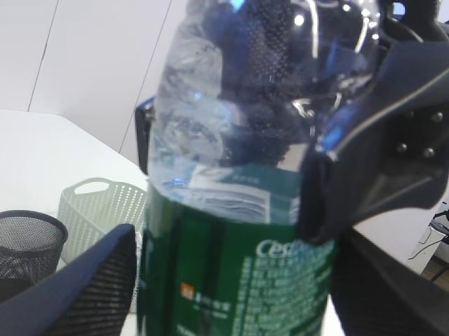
**Question:** Hey, is the green label at [238, 280] within 0.08 m of your fingertips right now? Return a boolean.
**Answer:** True

